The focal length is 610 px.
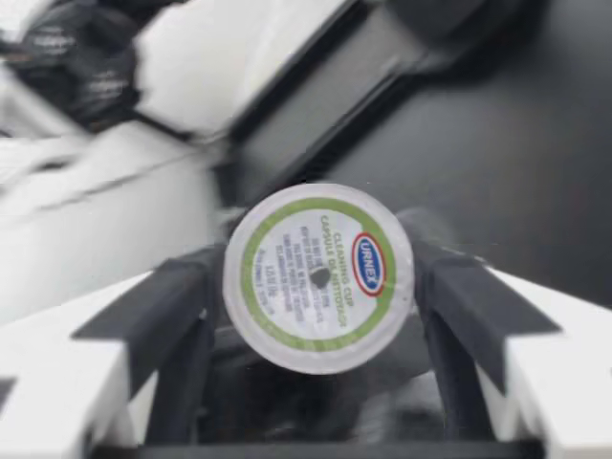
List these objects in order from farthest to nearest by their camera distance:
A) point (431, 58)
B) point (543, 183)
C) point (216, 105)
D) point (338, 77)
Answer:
1. point (216, 105)
2. point (338, 77)
3. point (431, 58)
4. point (543, 183)

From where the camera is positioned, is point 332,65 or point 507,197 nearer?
point 507,197

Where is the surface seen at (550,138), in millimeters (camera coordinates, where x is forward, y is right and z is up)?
(524, 193, 76)

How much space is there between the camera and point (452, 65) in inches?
23.75

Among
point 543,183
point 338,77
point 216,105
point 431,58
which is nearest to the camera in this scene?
point 543,183

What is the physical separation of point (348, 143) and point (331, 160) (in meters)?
0.030

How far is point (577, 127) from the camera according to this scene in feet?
1.669

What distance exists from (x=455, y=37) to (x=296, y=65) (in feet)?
0.851

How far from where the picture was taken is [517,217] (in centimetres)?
52.4

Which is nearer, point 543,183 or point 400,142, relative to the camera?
point 543,183

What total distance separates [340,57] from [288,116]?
0.103 m

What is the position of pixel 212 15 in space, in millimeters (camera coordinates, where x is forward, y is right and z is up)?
(846, -156, 292)

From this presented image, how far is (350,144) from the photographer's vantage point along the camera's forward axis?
702 millimetres

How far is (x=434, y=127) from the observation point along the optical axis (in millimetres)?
619

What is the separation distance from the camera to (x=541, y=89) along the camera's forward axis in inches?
21.42

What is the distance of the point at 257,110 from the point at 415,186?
12.74 inches

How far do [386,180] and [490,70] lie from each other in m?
0.150

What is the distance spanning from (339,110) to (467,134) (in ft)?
0.630

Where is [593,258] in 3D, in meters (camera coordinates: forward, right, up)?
(0.467, 0.205, -0.025)

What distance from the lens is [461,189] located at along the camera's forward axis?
1.881 feet

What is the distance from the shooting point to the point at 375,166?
0.662m

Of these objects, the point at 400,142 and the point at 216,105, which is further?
the point at 216,105

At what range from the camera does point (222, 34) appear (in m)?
0.869
